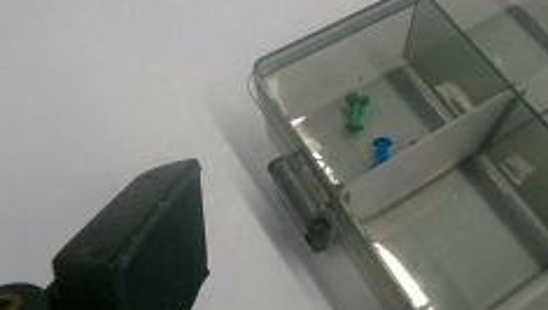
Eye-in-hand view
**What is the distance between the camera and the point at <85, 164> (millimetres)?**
192mm

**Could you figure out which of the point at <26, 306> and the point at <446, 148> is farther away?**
the point at <446, 148>

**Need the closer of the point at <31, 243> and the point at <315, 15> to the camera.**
the point at <31, 243>

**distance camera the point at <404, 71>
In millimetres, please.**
196mm

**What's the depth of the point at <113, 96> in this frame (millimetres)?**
204mm

